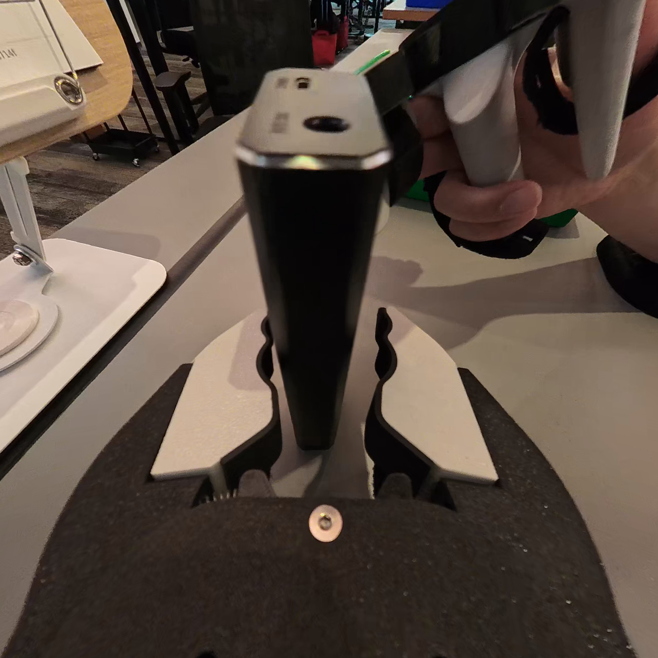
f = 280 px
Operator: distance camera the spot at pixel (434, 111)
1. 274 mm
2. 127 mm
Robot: 2
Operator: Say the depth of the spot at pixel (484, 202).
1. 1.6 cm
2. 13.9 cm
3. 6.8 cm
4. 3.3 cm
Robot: 2
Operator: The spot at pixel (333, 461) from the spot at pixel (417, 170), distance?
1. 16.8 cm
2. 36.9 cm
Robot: 1
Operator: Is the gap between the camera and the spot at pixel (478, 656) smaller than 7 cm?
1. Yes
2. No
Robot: 1
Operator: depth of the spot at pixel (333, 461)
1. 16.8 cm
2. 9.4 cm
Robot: 1
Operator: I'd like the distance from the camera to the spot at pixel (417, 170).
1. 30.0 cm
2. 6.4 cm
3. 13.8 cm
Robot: 3
